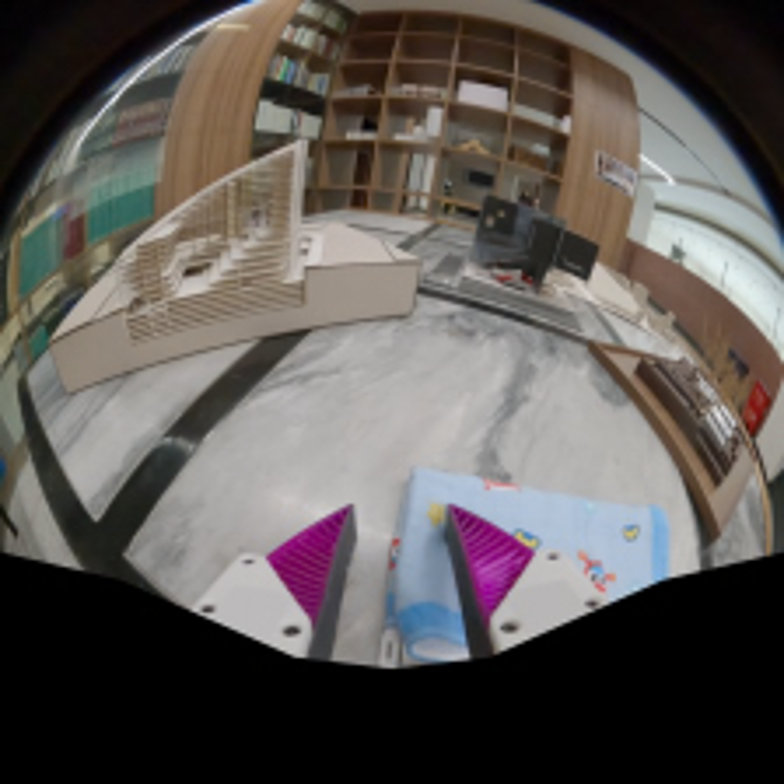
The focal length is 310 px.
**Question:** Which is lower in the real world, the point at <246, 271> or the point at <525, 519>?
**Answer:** the point at <525, 519>

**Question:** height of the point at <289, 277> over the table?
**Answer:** 7.6cm

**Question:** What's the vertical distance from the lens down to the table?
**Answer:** 19.6cm

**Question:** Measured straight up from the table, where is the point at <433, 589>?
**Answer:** 2.2cm

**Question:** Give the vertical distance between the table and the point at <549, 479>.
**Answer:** 0.0cm

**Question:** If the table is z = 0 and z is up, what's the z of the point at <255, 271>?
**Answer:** 9.0cm

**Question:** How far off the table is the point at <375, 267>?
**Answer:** 7.9cm

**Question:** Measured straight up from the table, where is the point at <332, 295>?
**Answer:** 4.5cm

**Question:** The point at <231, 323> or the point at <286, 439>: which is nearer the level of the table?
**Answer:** the point at <286, 439>

